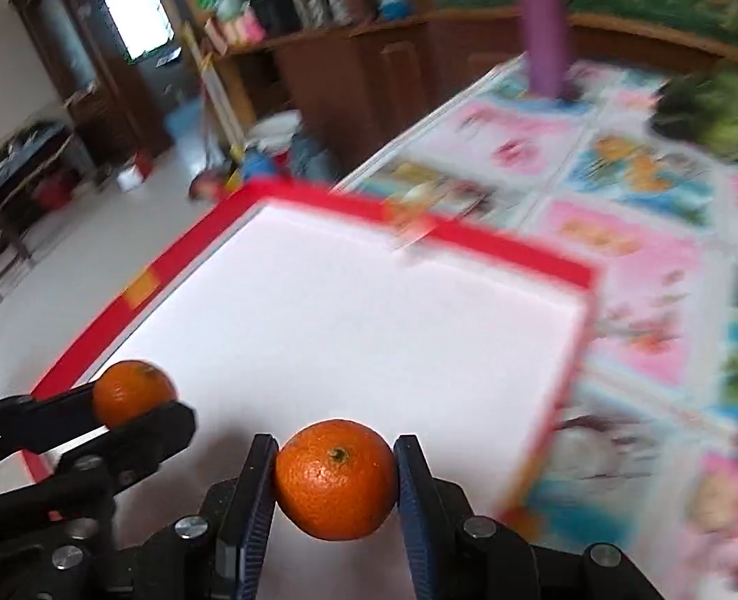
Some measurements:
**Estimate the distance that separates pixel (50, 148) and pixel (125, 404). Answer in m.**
~3.69m

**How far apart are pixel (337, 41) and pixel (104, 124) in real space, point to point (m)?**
~3.04m

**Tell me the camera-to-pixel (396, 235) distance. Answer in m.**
~0.27m

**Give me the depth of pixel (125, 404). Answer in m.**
~0.13m

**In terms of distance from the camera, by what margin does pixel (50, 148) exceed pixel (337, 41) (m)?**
~1.30m

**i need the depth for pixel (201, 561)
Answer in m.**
~0.06m

